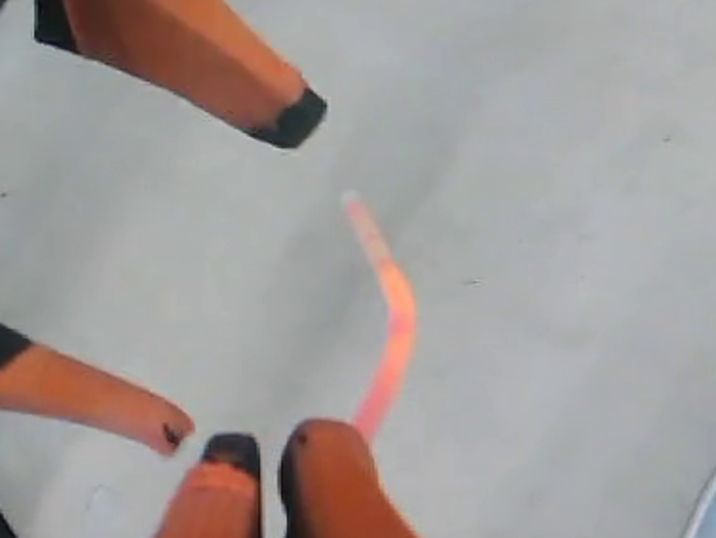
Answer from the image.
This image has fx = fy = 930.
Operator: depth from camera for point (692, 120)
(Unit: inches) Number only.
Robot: 15.1
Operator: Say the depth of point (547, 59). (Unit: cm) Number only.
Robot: 43.6
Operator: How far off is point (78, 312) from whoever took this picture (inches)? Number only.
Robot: 21.7
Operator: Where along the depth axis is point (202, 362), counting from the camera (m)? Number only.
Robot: 0.474
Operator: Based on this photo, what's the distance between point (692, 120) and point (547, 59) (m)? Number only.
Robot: 0.078
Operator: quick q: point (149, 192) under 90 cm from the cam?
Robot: Yes
